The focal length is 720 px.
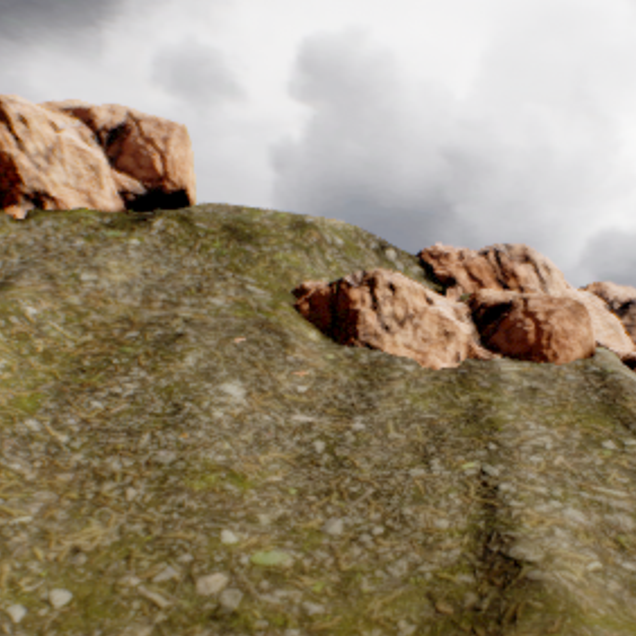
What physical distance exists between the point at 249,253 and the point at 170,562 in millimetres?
44681

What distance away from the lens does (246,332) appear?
55.7 meters

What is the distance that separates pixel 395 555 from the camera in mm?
30431

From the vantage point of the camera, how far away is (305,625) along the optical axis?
26.5 meters

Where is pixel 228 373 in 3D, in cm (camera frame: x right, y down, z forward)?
(-545, 389, 4856)

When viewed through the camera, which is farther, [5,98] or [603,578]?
[5,98]

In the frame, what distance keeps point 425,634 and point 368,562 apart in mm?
5393

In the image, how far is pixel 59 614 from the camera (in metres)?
28.3

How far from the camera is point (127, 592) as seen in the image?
29.4 meters

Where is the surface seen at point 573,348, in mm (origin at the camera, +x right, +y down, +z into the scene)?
(19961, 2419, 53836)

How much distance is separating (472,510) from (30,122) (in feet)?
204

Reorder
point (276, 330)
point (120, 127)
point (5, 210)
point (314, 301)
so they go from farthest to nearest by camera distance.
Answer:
point (120, 127)
point (5, 210)
point (314, 301)
point (276, 330)

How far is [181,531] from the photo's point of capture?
33079 mm

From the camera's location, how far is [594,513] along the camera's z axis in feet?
106

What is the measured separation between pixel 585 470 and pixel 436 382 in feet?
48.8

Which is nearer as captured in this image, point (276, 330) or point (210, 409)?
point (210, 409)

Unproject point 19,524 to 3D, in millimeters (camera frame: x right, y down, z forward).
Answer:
(-12779, 9285, 33492)

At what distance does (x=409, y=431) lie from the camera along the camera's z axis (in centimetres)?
4204

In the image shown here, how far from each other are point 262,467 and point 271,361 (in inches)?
541

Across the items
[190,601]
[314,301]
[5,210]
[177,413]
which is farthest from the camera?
[5,210]

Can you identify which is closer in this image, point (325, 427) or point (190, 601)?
point (190, 601)

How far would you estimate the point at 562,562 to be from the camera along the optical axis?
27291mm

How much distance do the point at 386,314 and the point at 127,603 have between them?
34.7 metres
